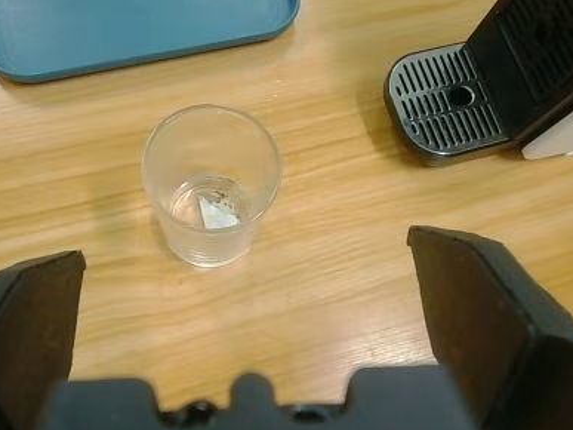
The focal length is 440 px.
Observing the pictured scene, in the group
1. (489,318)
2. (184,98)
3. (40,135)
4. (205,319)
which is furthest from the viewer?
(184,98)

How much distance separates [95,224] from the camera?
0.945ft

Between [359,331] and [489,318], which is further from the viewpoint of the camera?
[359,331]

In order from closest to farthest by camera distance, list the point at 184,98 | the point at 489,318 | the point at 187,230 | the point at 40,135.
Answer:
the point at 489,318
the point at 187,230
the point at 40,135
the point at 184,98

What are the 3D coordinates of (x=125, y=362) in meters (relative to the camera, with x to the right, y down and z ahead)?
(-0.102, 0.092, 0.260)

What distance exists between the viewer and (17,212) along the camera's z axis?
11.03 inches

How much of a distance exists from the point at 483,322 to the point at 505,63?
291 millimetres

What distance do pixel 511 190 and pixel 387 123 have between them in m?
0.107

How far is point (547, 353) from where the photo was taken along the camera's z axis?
7.7cm

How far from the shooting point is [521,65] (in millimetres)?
322

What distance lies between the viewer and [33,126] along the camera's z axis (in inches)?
11.98

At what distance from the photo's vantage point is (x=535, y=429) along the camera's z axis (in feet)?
0.265

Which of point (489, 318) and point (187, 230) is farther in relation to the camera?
point (187, 230)

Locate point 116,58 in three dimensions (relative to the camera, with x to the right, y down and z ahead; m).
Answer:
(-0.123, -0.112, 0.327)

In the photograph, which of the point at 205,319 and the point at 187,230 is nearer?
the point at 187,230

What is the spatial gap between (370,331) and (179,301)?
0.132 metres

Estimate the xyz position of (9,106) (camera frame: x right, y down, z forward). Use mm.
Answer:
(-195, -77, 306)

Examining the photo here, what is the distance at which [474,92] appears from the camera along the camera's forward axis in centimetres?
35.0

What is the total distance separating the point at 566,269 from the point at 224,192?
0.850 feet

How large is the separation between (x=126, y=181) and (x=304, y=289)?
14.4 cm

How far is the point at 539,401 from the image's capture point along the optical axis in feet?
0.262

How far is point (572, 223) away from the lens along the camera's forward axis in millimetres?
362

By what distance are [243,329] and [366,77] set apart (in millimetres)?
220
